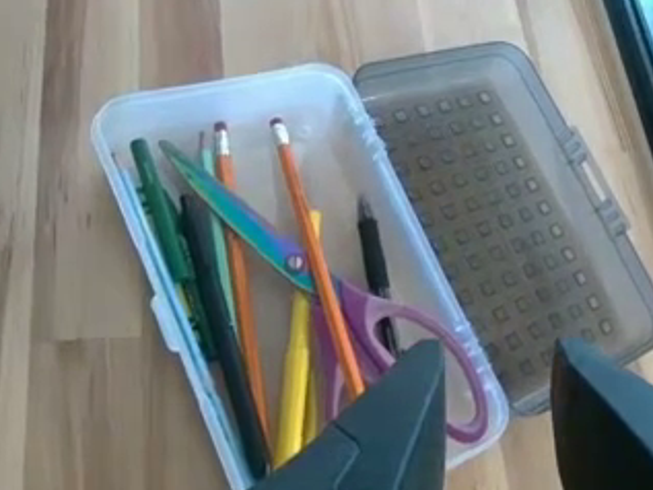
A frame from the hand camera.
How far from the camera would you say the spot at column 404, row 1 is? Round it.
18 in.
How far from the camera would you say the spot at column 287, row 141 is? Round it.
15 in.
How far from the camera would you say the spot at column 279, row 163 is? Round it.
15 in.
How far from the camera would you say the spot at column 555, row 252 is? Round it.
16 in.
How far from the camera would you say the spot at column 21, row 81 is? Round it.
14 in.
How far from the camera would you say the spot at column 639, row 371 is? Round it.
16 in.
